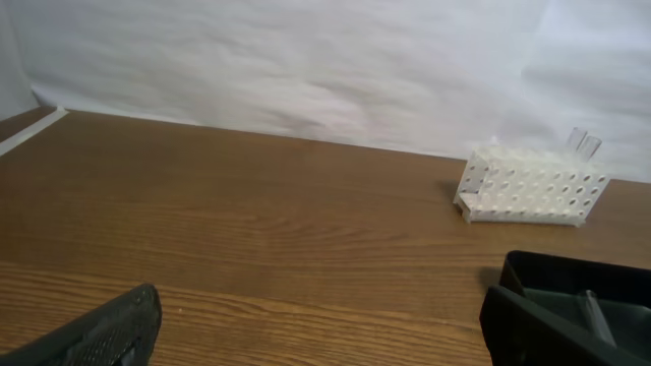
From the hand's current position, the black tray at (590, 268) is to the right.
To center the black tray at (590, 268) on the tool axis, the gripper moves 264 millimetres to the right and 152 millimetres down.
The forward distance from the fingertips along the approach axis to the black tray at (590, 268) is 205 millimetres.
